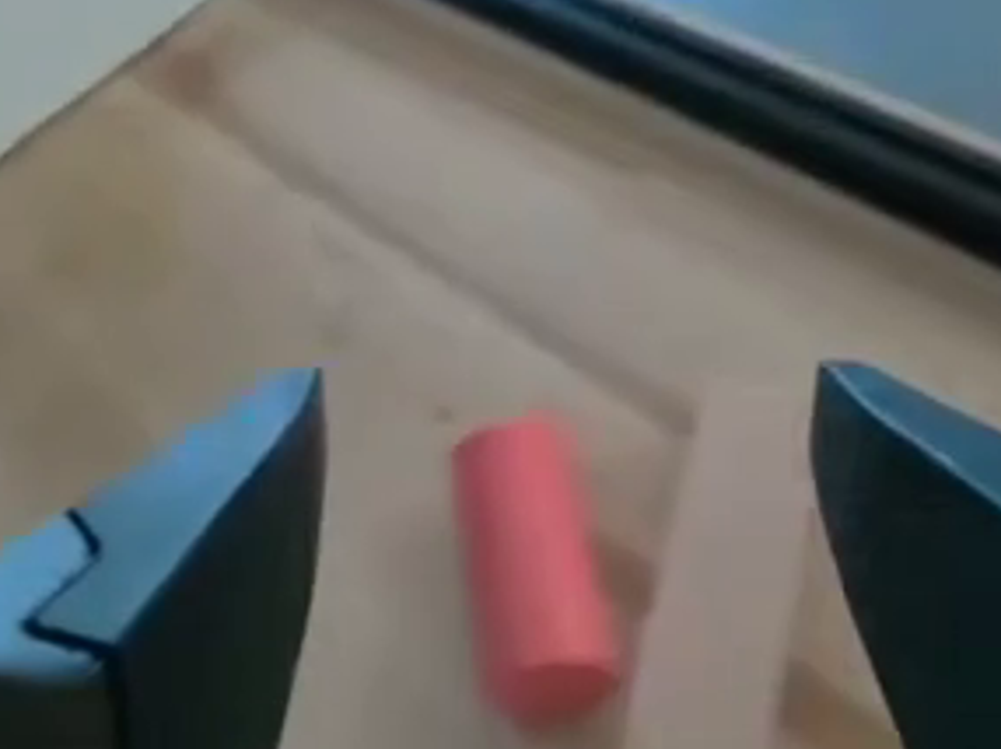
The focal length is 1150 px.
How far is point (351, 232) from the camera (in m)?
0.37
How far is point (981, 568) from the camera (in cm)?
7.7
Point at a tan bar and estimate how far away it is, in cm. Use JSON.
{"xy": [715, 603], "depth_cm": 27.3}
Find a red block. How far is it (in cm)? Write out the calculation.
Pixel: (530, 565)
Endpoints: (514, 420), (557, 725)
Apparent span = √((557 − 514)² + (725 − 420)²) = 308 px
True span ≈ 7.0 cm
Distance from the camera = focal length × true span / apparent span = 1150 × 7.0 / 308 = 26.1 cm
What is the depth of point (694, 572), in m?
0.28
